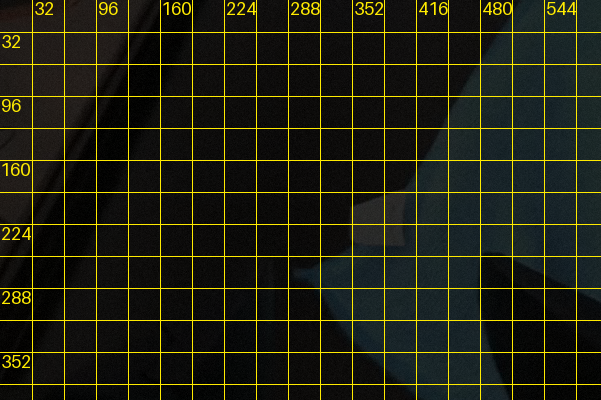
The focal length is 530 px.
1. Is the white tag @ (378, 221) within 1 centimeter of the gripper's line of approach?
No
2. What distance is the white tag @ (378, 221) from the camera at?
22.4 centimeters
